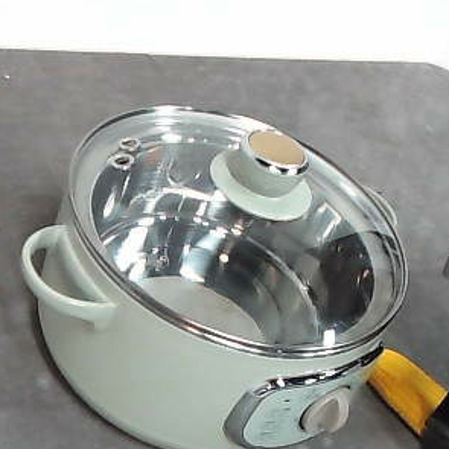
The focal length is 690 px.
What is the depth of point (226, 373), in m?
0.400
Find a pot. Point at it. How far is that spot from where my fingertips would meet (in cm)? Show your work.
Where the fingertips would meet: at (190, 447), depth: about 13.3 cm
Pot: at (218, 288), depth: about 59.3 cm
Ahead = object depth - fingertip depth = 59.3 - 13.3 = 46.0 cm
Right of the fingertips: about 2.4 cm
Down from the fingertips: about -4.4 cm
Distance = sqrt(ahead^2 + right^2 + down^2) = sqrt(46.0^2 + 2.4^2 + (-4.4)^2) = 46.3 cm
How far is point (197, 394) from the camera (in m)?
0.416
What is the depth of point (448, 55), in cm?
115.0
